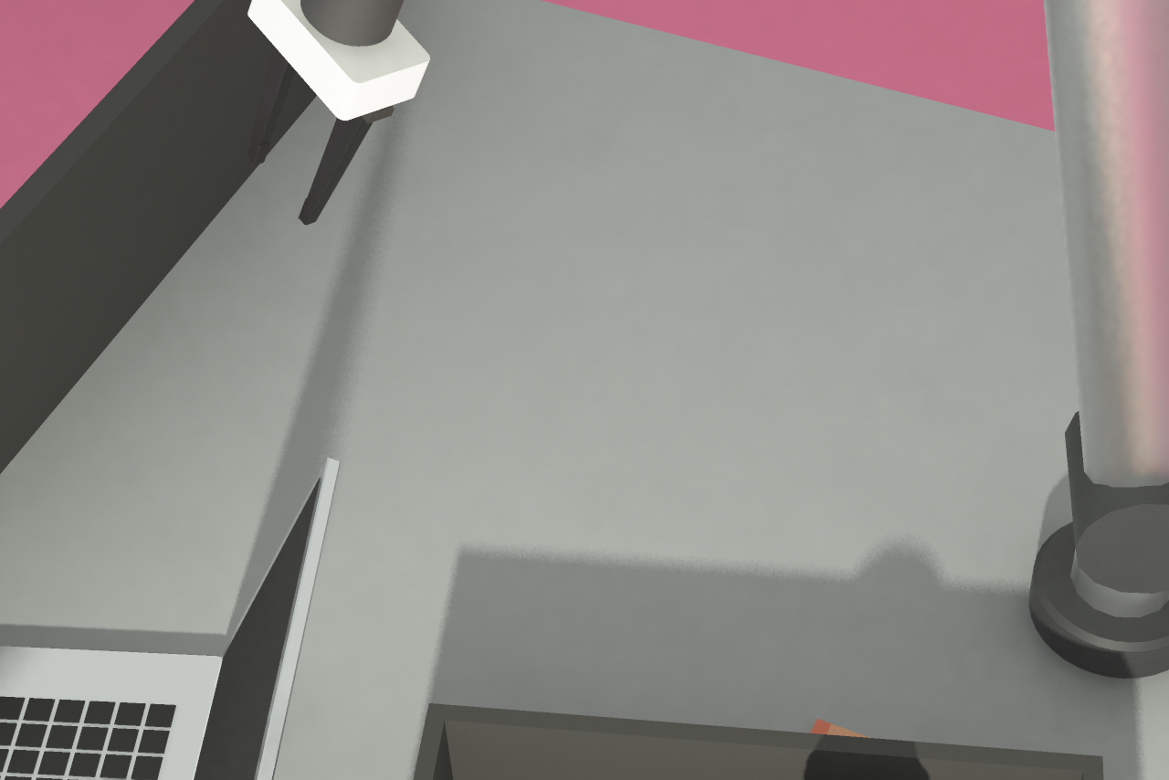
Question: What's the distance to the surface at (26, 685) from the camera position? (in centimeters)
Answer: It's 140 centimeters away.

Question: What's the distance to the surface at (118, 728) from the camera position? (in centimeters)
Answer: It's 138 centimeters away.

Question: What's the distance to the surface at (170, 724) from the camera position? (in centimeters)
Answer: It's 138 centimeters away.

Question: What's the distance to the surface at (681, 638) from the camera position? (in centimeters)
Answer: It's 142 centimeters away.

Question: What's the distance to the surface at (1066, 52) from the camera position? (in centimeters)
Answer: It's 108 centimeters away.

Question: What's the distance to the surface at (480, 720) from the camera position? (in centimeters)
Answer: It's 129 centimeters away.

Question: Any idea how far the surface at (170, 724) is from the surface at (26, 685)? (in centimeters)
Answer: Around 10 centimeters.

